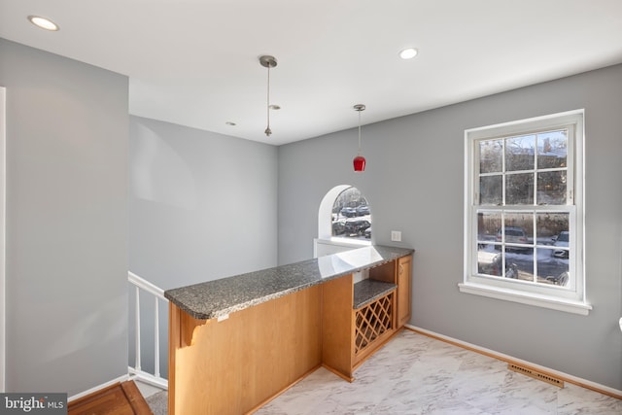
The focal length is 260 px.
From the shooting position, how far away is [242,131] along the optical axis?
361 centimetres

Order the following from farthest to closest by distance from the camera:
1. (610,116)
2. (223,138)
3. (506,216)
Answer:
1. (223,138)
2. (506,216)
3. (610,116)

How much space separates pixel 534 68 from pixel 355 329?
2.35 m

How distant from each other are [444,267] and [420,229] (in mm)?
439

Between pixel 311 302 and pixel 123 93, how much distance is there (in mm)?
2213

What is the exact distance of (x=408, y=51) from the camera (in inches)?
67.1

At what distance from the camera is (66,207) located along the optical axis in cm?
183

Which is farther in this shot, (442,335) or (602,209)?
(442,335)

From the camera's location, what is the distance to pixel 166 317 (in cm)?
325

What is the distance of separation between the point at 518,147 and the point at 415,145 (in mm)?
885

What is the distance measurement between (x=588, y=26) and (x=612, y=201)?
1191mm

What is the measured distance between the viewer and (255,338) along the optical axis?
1709 millimetres

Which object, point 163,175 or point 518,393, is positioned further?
point 163,175

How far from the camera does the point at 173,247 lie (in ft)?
10.7

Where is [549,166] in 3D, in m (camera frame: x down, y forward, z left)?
(-0.34, 2.18, -1.97)

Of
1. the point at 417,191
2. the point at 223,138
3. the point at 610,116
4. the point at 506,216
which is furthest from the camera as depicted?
the point at 223,138

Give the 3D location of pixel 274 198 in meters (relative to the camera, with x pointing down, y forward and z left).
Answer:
(-0.15, 4.46, 0.62)

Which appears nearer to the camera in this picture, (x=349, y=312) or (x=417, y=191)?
(x=349, y=312)

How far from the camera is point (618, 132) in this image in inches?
72.4

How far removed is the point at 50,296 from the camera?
1.77 meters

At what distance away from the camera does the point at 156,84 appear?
2.22 meters

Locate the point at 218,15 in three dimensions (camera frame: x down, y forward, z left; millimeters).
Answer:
(-1027, 1408, 495)

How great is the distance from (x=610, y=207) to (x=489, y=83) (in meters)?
1.24
